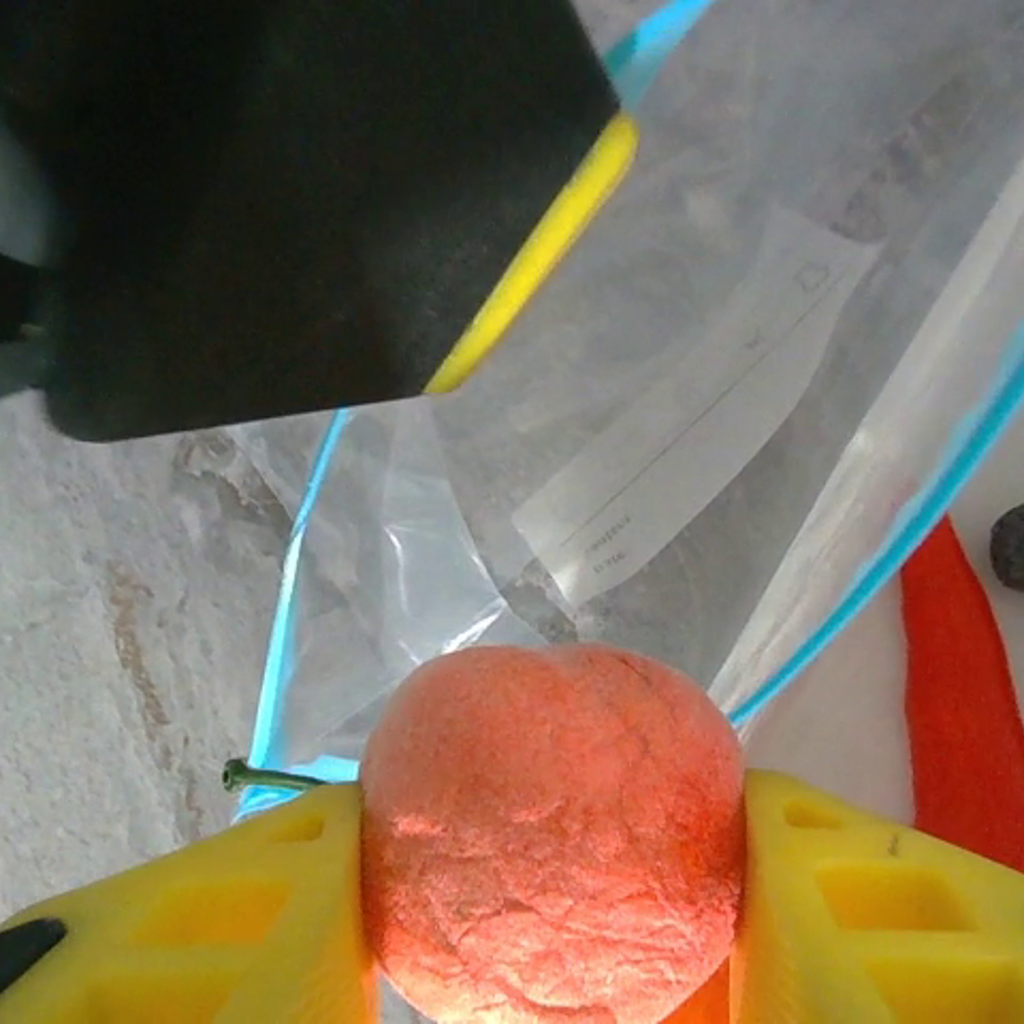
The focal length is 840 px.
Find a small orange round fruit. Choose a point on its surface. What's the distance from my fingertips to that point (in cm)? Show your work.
Where the fingertips would meet: at (549, 828), depth: about 9.3 cm
Small orange round fruit: at (549, 801), depth: about 8.3 cm
Ahead = object depth - fingertip depth = 8.3 - 9.3 = -1.0 cm
Right of the fingertips: about 0.0 cm
Down from the fingertips: about -0.7 cm
Distance = sqrt(ahead^2 + right^2 + down^2) = sqrt((-1.0)^2 + 0.0^2 + (-0.7)^2) = 1.2 cm
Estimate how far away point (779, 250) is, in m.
0.282
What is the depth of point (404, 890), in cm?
8.2
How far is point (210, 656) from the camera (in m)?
0.302
